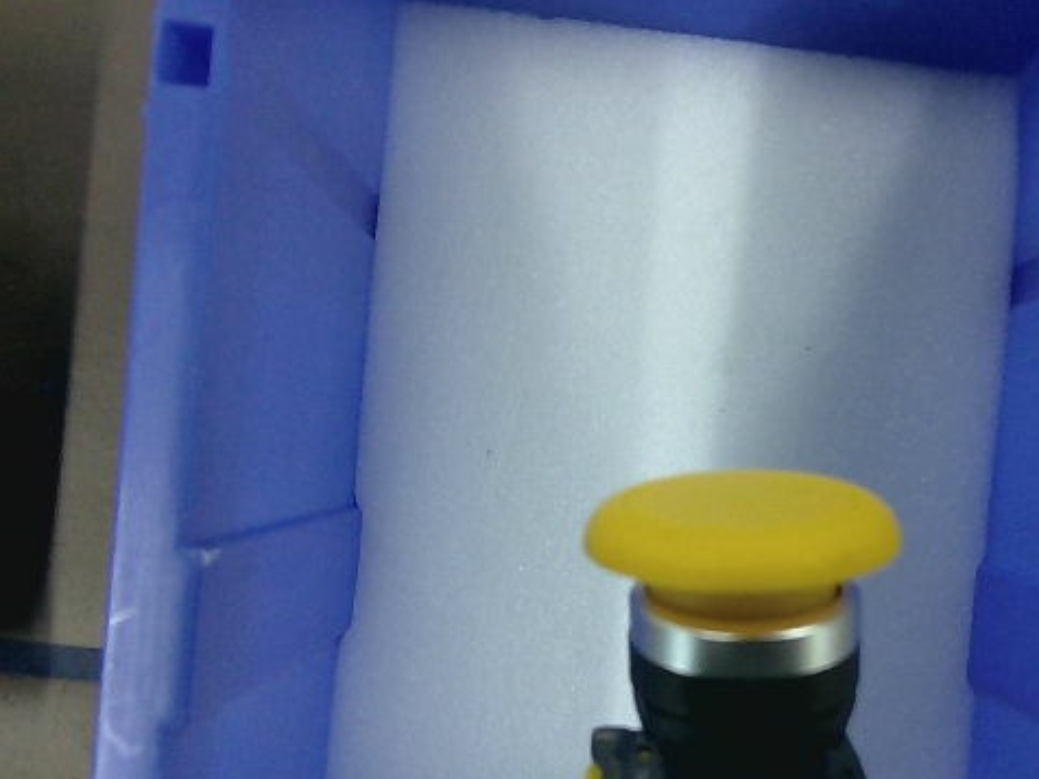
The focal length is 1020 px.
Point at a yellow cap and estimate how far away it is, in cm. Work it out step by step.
Pixel: (734, 544)
Opposite edges: (590, 553), (900, 535)
Apparent span = sqrt((900 - 590)**2 + (553 - 535)**2) = 311 px
Real span ~ 4.3 cm
Distance = focal length * real span / apparent span = 1020 * 4.3 / 311 = 14.1 cm
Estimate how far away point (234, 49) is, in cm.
16.9
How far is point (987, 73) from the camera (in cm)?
28.7
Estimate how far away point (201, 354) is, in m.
0.169
